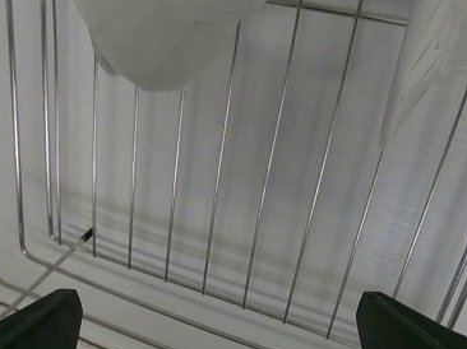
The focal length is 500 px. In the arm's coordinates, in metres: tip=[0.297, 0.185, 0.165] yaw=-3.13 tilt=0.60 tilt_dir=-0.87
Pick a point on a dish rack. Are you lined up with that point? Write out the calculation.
Dish rack: at (221, 217)
Going straight down, the gripper lands at: (334, 158)
Error right in the image ~ -0.074 m
Error up in the image ~ -0.049 m
Image right, in the arm's axes = (cos(yaw), sin(yaw)) = (cos(-3.13), sin(-3.13)) = (-1.000, -0.012)
Image up, in the arm's axes = (-sin(yaw), cos(yaw)) = (0.012, -1.000)
Move = error right * image right + error up * image up = -0.074 * (-1.000, -0.012) + (-0.049) * (0.012, -1.000) = (0.073, 0.050) m
New position = tip + move = (0.297, 0.185) + (0.073, 0.050) = (0.370, 0.235) m
Length of the move = sqrt(0.073**2 + 0.050**2) = 0.088 m
Lined up (within 0.02 m)? 0.088 >= 0.02, so no
